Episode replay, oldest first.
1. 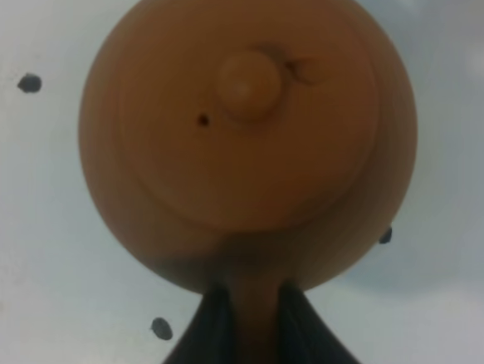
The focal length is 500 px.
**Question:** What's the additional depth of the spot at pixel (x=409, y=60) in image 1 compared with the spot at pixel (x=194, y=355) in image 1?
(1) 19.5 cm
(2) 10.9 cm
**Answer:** 2

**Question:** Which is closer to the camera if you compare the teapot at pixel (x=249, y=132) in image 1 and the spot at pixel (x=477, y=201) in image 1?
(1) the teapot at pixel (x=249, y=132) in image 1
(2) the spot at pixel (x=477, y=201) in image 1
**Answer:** 1

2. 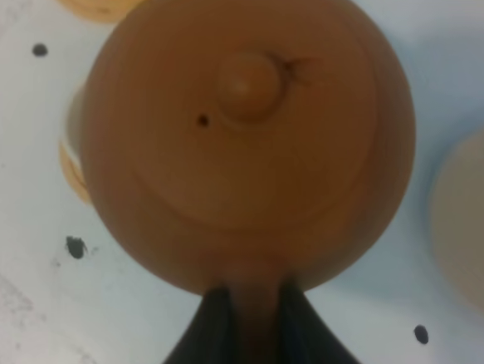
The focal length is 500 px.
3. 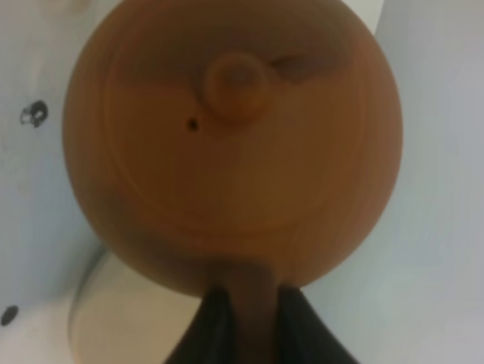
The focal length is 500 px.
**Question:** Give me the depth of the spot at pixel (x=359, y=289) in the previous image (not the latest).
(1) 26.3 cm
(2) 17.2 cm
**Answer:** 1

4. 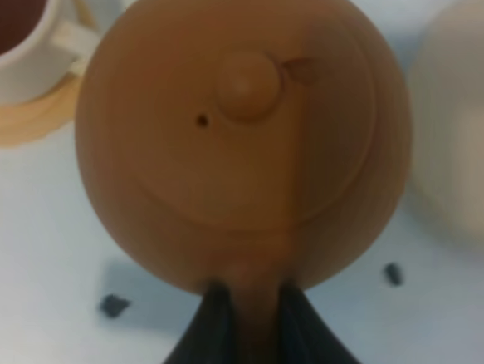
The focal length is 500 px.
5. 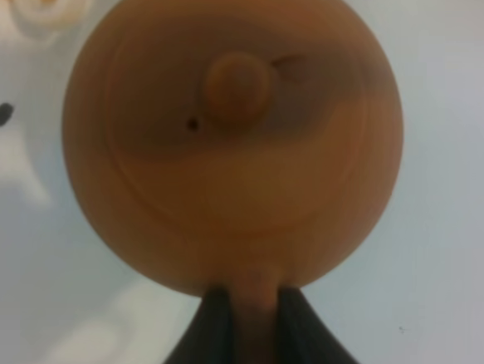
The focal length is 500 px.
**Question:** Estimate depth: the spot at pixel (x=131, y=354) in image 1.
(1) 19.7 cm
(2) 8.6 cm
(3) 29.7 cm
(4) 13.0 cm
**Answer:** 1

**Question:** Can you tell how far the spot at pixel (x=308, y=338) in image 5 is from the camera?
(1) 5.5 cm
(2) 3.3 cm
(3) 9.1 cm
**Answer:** 3

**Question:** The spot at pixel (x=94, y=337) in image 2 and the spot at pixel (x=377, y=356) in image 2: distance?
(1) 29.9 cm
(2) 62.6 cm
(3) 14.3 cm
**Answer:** 3

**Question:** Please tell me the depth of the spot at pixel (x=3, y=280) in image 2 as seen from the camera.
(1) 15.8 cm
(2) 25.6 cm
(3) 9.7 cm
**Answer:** 2

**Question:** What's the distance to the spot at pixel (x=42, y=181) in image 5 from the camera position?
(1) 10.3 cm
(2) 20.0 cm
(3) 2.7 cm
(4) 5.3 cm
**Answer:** 2

